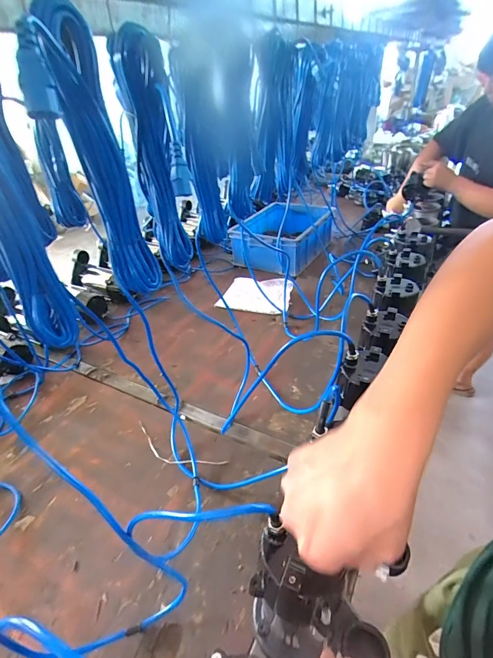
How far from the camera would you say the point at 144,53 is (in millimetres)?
470

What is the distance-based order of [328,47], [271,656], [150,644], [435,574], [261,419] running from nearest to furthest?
[271,656], [150,644], [261,419], [328,47], [435,574]

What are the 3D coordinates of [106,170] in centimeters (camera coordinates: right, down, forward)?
(-18.2, -20.5, 45.6)

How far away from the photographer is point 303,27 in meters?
0.970

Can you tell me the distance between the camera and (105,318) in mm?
1141

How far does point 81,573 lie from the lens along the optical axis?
1.896 ft

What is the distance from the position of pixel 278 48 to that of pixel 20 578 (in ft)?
3.552

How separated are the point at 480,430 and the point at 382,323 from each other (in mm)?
1398

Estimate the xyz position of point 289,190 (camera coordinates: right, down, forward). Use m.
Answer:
(0.131, -0.426, 1.083)

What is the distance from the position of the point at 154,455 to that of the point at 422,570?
3.747 ft

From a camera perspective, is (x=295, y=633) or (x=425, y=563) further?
(x=425, y=563)

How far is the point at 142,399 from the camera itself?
2.843 feet

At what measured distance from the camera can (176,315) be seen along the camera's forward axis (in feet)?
3.747

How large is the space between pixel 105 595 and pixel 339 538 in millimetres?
493

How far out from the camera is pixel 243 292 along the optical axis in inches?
47.23

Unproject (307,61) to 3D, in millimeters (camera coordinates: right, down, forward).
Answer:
(155, -678, 893)

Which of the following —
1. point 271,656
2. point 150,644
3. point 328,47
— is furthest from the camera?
point 328,47

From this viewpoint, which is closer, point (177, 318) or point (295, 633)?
point (295, 633)

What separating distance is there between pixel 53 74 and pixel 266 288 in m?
0.907

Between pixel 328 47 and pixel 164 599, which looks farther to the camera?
pixel 328 47

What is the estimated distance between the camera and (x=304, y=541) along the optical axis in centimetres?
23.4

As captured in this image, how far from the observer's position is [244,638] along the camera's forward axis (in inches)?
18.87

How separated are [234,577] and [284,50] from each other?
1.004 metres
